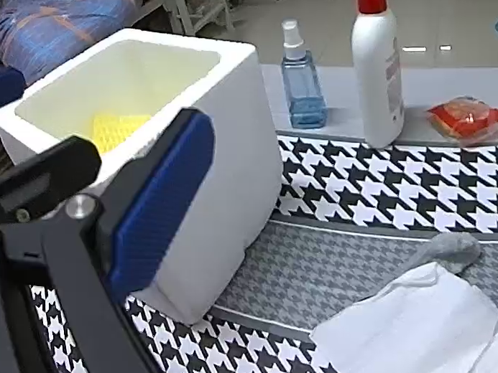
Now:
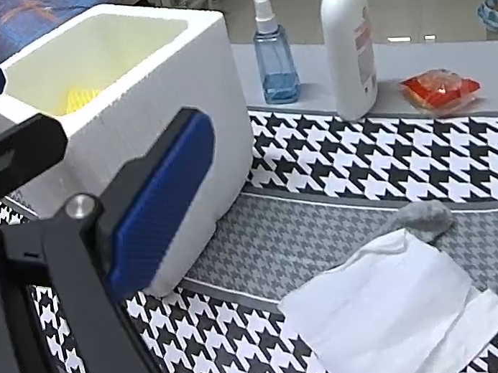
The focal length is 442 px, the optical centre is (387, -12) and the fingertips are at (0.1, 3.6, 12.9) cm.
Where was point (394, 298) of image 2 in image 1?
[425, 329]
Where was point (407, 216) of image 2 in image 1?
[437, 248]
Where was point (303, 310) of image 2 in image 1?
[335, 340]
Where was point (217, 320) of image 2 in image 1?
[247, 348]
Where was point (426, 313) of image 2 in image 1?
[456, 344]
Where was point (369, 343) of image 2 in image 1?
out of view
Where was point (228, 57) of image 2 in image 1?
[260, 89]
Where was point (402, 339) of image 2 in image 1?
[432, 369]
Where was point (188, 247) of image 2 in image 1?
[214, 272]
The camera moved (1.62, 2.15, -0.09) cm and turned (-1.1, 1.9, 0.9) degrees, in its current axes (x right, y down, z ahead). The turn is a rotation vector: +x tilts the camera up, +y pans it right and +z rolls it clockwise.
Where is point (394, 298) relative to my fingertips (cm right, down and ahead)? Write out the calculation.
In image 1: (425, 329)
Lens distortion: too large to triangulate
Estimated depth: about 22.6 cm
Right of the camera: about 0.4 cm
Down from the camera: about 19.3 cm
Offset = (right, down, depth) - fingertips = (0.4, 19.3, 22.6) - (0.1, 3.6, 12.9) = (0.3, 15.7, 9.7) cm
If I closed now, would that point be between the fingertips? no
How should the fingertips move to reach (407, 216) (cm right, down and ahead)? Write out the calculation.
In image 1: (437, 248)
Lens distortion: too large to triangulate
Estimated depth: about 29.2 cm
Right of the camera: about 1.4 cm
Down from the camera: about 16.7 cm
Offset = (right, down, depth) - fingertips = (1.4, 16.7, 29.2) - (0.1, 3.6, 12.9) = (1.3, 13.1, 16.3) cm
If I closed now, would that point be between the fingertips? no
